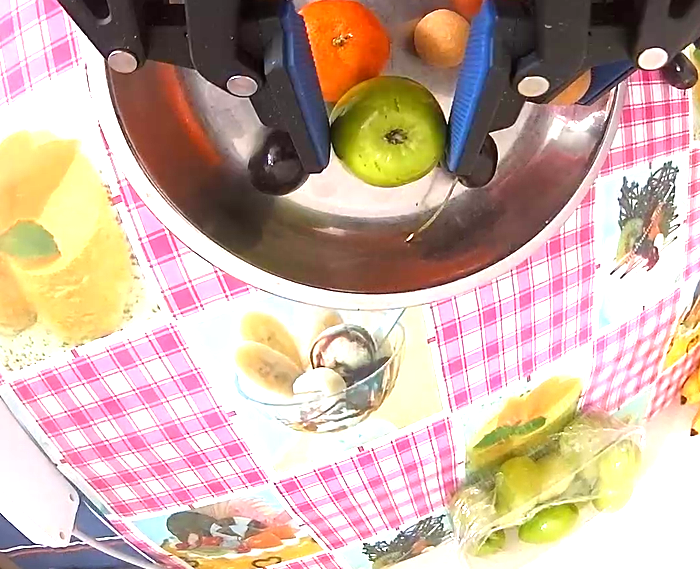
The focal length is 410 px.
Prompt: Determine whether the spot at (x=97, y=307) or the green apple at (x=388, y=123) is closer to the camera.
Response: the green apple at (x=388, y=123)

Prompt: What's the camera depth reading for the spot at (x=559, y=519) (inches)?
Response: 10.4 inches

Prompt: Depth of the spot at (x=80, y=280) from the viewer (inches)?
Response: 6.3 inches

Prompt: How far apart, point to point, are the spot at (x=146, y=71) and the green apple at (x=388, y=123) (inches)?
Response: 3.7 inches

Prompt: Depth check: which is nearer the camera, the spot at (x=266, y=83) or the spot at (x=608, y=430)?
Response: the spot at (x=266, y=83)

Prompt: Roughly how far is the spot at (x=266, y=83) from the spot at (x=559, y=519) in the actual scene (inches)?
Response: 14.1 inches

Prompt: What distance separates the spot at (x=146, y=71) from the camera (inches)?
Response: 4.8 inches

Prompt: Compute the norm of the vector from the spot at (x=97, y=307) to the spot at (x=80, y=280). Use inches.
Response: 0.6 inches

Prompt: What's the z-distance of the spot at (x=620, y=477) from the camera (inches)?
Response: 10.2 inches

